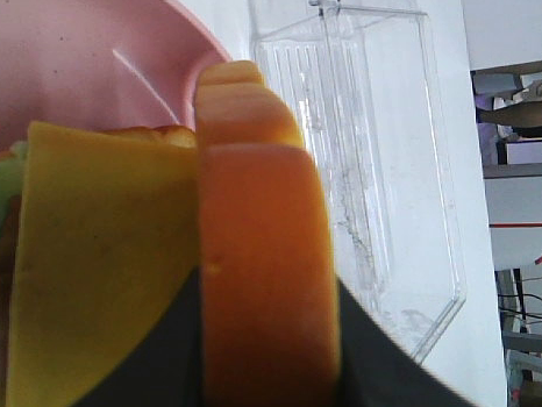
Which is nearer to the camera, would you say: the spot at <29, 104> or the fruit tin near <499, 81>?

can't see any fruit tin

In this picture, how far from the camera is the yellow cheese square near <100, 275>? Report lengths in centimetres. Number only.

14.6

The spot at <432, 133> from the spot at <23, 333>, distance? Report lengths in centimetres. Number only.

29.6

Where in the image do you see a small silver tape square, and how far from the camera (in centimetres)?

not found

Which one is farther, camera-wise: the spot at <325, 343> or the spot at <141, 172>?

spot at <141, 172>

